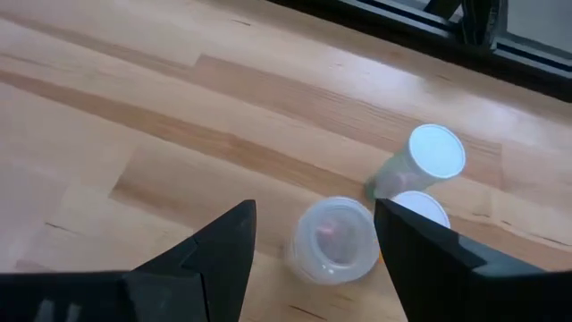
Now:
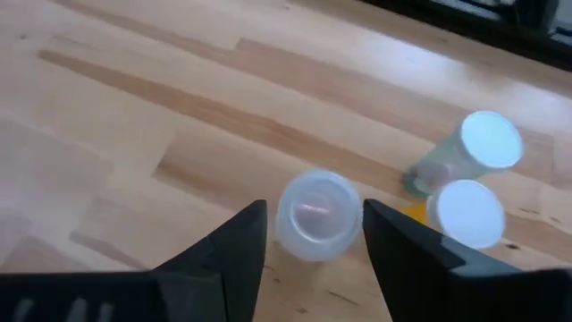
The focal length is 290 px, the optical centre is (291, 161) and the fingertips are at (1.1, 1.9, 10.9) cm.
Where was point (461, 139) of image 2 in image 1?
[410, 151]
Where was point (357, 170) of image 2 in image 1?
[319, 183]
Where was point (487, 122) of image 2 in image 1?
[432, 134]
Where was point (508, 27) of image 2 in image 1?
[456, 43]
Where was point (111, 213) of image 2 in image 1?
[62, 236]
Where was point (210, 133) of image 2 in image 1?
[170, 151]
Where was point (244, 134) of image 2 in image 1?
[205, 150]
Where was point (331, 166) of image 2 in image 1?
[291, 180]
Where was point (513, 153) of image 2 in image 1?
[457, 163]
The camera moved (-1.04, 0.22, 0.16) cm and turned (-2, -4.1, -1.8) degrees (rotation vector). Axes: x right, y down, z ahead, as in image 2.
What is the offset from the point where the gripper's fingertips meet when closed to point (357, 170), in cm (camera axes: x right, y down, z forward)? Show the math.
Same point in image 1: (319, 183)
Lens distortion: small
With the camera's turn undone = (319, 183) rotated by (2, 4.1, 1.8) degrees = (339, 174)
Disparity in x = 339 - 357 = -18 px
Pixels from centre = 339 - 291 = 48 px
Depth = (focal length * move right - pixels from centre * move ahead) / disparity = (290 * (-1.04) - 48 * 0.16) / (-18) = (-301.6 - 7.68) / (-18) = -309.28 / (-18) = 17.2 cm
Right of the camera = (x - centre x) * depth / focal length = (357 - 291) * 17.2 / 290 = 3.9 cm
Down from the camera = (y - centre y) * depth / focal length = (170 - 161) * 17.2 / 290 = 0.5 cm
Offset = (right, down, depth) - fingertips = (3.9, 0.5, 17.2) - (1.1, 1.9, 10.9) = (2.8, -1.4, 6.3) cm
Between the fingers? no
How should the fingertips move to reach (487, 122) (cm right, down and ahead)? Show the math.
Same point in image 1: (432, 134)
Lens distortion: small
With the camera's turn undone = (432, 134) rotated by (2, 4.1, 1.8) degrees = (460, 127)
Disparity in x = 460 - 487 = -27 px
Pixels from centre = 460 - 291 = 169 px
Depth = (focal length * move right - pixels from centre * move ahead) / disparity = (290 * (-1.04) - 169 * 0.16) / (-27) = (-301.6 - 27.04) / (-27) = -328.64 / (-27) = 12.2 cm
Right of the camera = (x - centre x) * depth / focal length = (487 - 291) * 12.2 / 290 = 8.2 cm
Down from the camera = (y - centre y) * depth / focal length = (122 - 161) * 12.2 / 290 = -1.6 cm
Offset = (right, down, depth) - fingertips = (8.2, -1.6, 12.2) - (1.1, 1.9, 10.9) = (7.1, -3.5, 1.3) cm
Between the fingers? no
